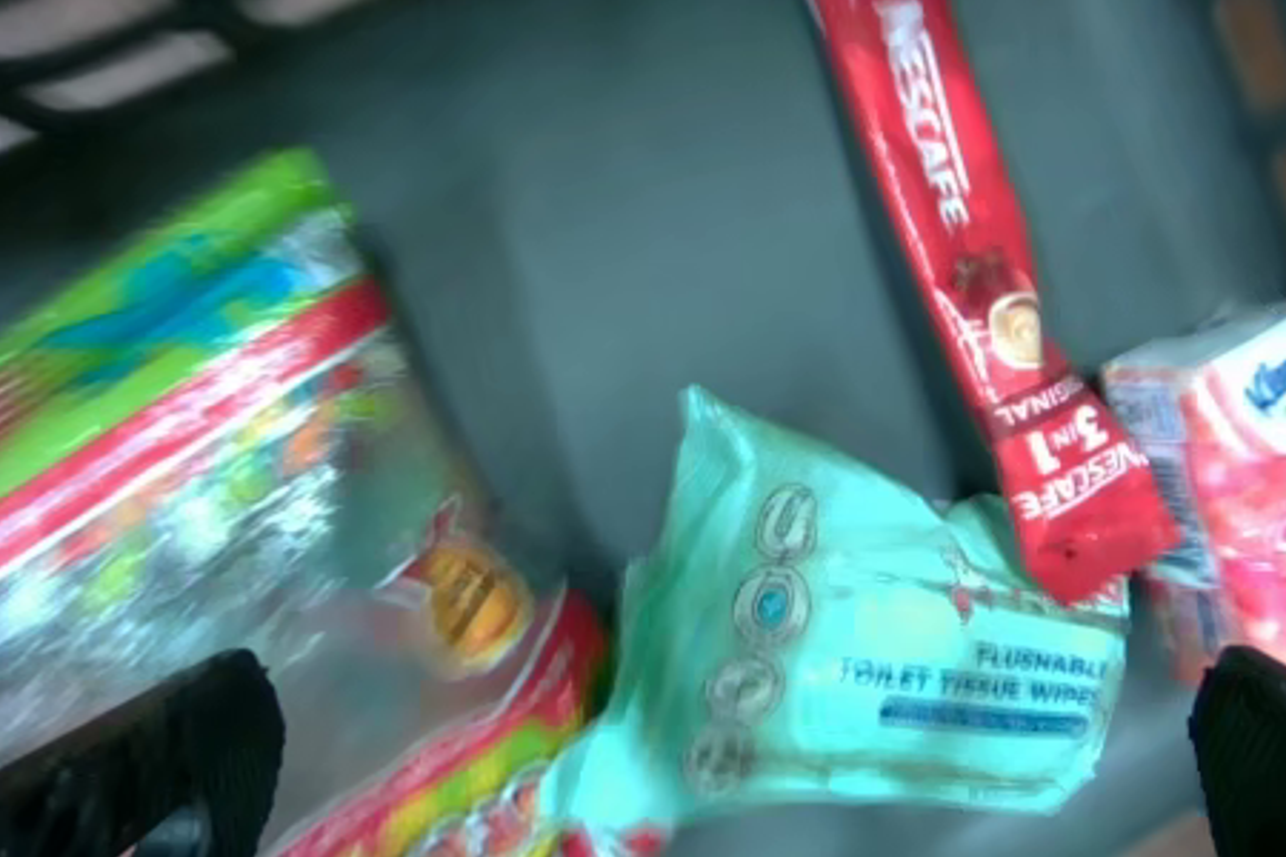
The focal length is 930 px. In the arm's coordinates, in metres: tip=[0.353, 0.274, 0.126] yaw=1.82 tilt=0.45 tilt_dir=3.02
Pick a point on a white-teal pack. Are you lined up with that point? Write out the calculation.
White-teal pack: at (858, 667)
Spot straight below the gripper: (652, 505)
Gap right in the picture ≈ 0.035 m
Gap up in the picture ≈ -0.022 m
Picture right, in the arm's axes = (cos(yaw), sin(yaw)) = (cos(1.82), sin(1.82)) = (-0.247, 0.969)
Picture up, in the arm's axes = (-sin(yaw), cos(yaw)) = (-0.969, -0.247)
Move = gap right × picture right + gap up × picture up = 0.035 × (-0.247, 0.969) + (-0.022) × (-0.969, -0.247) = (0.013, 0.039) m
Goal = tip + move = (0.353, 0.274) + (0.013, 0.039) = (0.366, 0.313) m
Distance to move = √(0.013² + 0.039²) = 0.041 m
Lined up (within 0.02 m)? 0.041 ≥ 0.02, so no
